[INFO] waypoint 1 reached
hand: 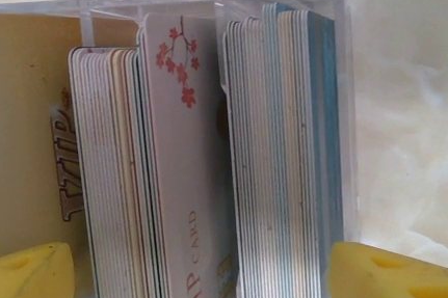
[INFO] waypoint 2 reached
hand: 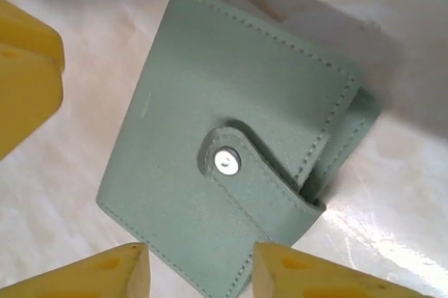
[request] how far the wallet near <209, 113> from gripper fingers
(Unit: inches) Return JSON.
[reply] {"estimate_in": 2.3}
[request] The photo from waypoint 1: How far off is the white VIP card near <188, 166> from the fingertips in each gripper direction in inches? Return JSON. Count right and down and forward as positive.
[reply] {"right_in": -0.1, "down_in": -0.7, "forward_in": 0.5}
